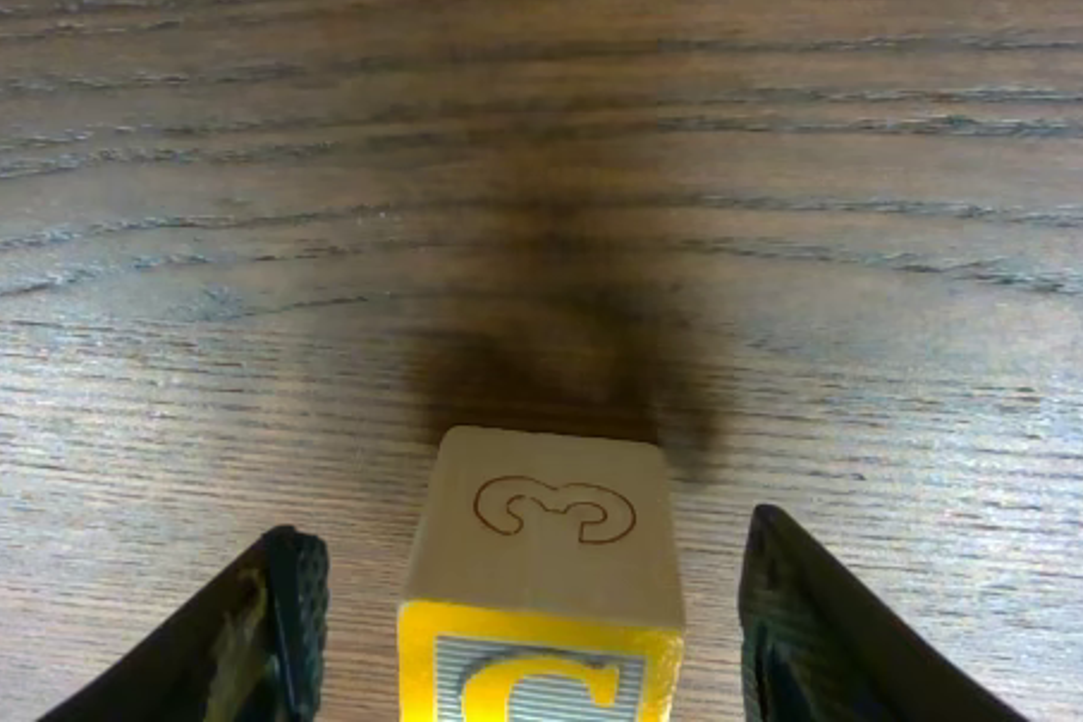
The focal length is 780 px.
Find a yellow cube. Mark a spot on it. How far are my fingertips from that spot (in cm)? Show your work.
Where the fingertips would meet: at (498, 568), depth ≈ 9.5 cm
Yellow cube: at (543, 606), depth ≈ 7.8 cm
Ahead = object depth − fingertip depth = 7.8 − 9.5 = -1.7 cm
Right of the fingertips ≈ 0.5 cm
Down from the fingertips ≈ -0.2 cm
Straight-line distance = √(ahead² + right² + down²) = √((-1.7)² + 0.5² + (-0.2)²) = 1.8 cm
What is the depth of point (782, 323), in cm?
9.4
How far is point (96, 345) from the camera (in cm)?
10.7
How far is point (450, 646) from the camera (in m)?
0.081
